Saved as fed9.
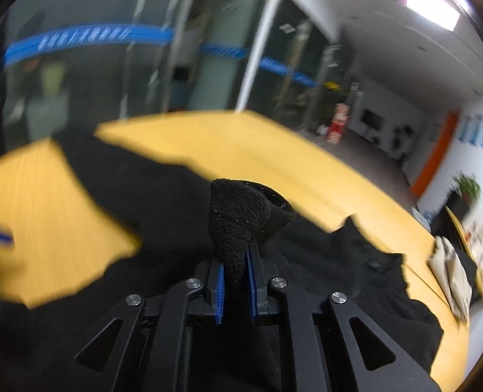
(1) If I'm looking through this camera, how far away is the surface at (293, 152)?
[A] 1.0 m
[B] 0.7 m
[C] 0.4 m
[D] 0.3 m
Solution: B
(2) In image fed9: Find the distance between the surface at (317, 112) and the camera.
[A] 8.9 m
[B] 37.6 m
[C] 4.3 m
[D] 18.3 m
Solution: C
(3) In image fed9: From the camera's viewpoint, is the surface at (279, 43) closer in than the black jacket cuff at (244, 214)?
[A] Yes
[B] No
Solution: B
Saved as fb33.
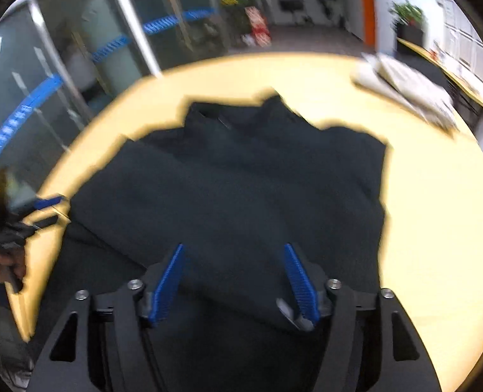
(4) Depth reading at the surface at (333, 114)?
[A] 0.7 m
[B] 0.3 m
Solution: B
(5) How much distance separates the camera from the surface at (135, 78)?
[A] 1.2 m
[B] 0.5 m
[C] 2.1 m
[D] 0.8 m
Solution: C
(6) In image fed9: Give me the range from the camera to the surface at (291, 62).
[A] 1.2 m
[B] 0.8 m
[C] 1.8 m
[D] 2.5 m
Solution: D
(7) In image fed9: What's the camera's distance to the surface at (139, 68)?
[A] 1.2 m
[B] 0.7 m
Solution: A
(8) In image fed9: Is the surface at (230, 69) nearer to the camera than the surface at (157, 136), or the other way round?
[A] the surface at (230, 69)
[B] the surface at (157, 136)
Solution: B
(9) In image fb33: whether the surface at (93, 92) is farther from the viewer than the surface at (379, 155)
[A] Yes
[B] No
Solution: A
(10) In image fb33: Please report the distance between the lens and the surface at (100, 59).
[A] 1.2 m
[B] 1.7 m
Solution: B
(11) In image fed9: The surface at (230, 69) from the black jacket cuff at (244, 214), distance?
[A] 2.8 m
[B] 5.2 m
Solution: A
